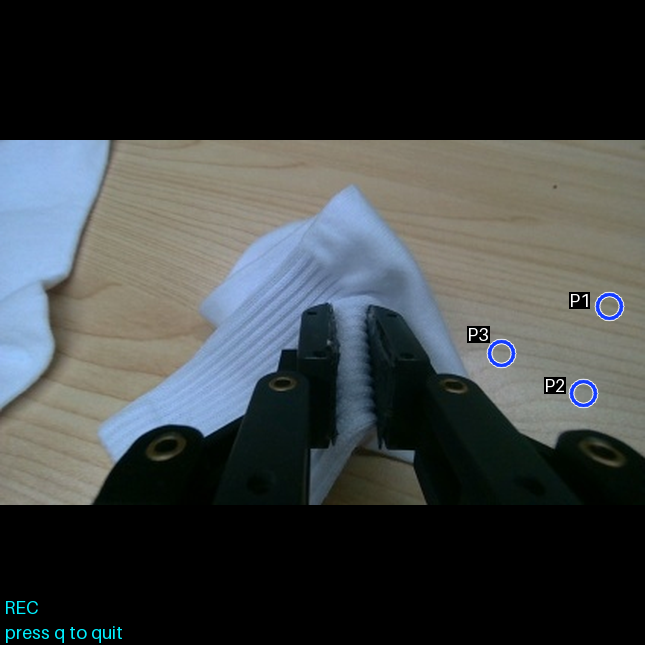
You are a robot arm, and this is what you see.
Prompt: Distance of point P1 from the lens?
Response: approximately 12.3 cm

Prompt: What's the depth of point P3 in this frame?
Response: approximately 11.8 cm

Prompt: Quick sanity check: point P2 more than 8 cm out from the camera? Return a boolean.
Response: true

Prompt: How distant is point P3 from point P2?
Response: approximately 2.8 cm

